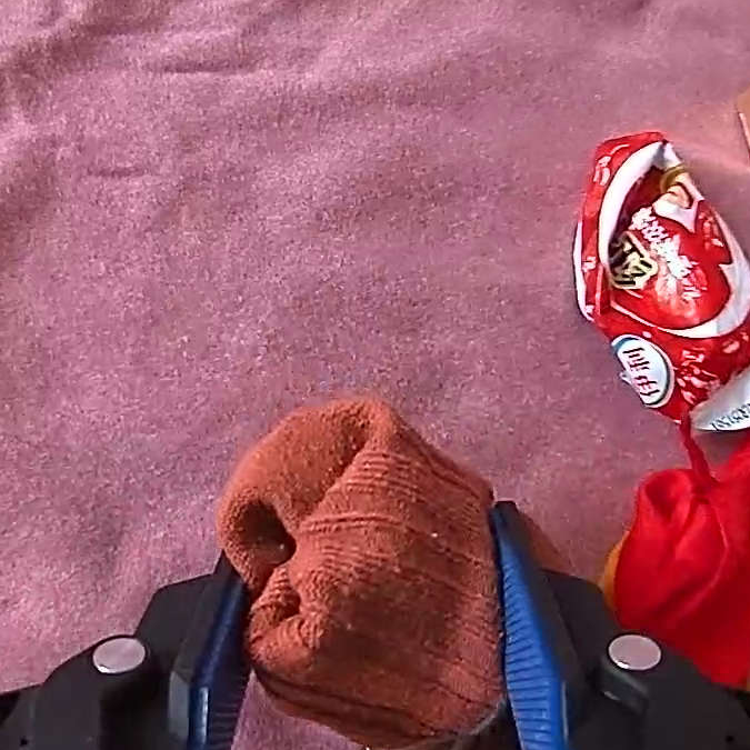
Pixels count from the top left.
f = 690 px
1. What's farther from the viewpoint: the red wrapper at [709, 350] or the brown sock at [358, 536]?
The red wrapper
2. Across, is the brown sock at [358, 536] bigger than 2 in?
No
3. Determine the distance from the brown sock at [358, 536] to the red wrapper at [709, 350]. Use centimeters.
13.1 cm
